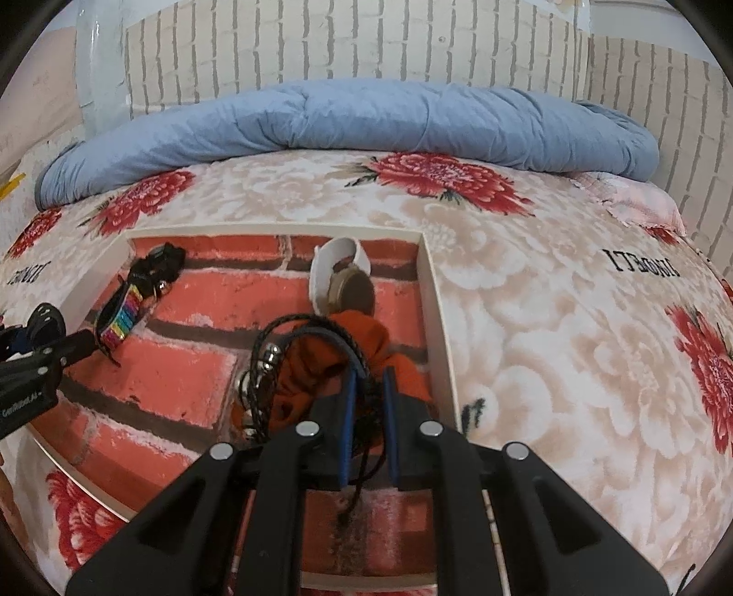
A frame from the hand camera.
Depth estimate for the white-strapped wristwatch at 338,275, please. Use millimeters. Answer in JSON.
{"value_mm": 172}

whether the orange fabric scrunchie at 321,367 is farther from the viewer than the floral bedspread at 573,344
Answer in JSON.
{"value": false}

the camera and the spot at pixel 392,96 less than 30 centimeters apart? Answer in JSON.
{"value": false}

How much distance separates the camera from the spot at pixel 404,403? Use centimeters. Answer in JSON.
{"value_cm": 8.8}

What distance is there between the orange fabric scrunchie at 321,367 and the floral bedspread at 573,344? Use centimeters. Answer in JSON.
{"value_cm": 19.1}

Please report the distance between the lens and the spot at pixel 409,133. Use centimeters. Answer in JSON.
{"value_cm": 47.8}

